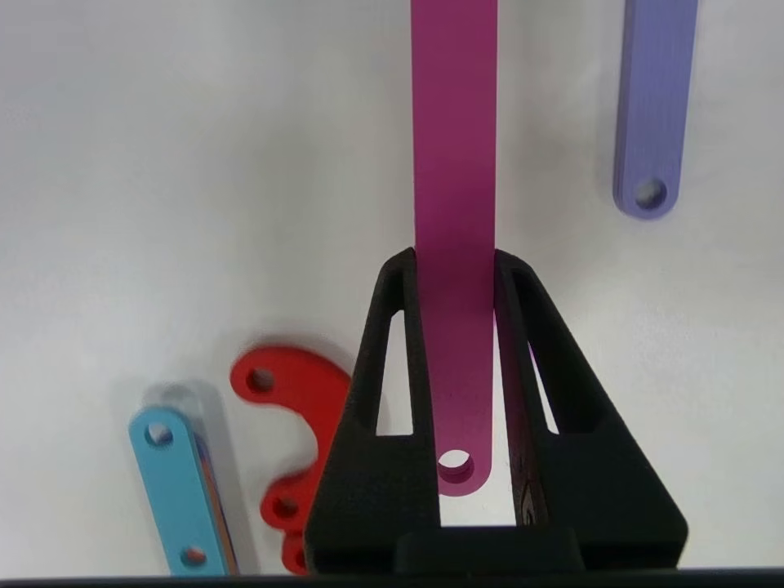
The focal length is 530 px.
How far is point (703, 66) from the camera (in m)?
0.158
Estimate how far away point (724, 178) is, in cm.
16.7
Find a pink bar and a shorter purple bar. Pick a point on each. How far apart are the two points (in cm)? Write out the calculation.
Pink bar: at (457, 207), depth ≈ 11.7 cm
Shorter purple bar: at (661, 78), depth ≈ 15.3 cm
Difference in the image plane ≈ 7.6 cm
Depth difference = 15.3 - 11.7 = 3.6 cm
Total distance = √(difference in the image plane² + depth difference²) = √(7.6² + 3.6²) = 8.4 cm
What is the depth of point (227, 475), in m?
0.193
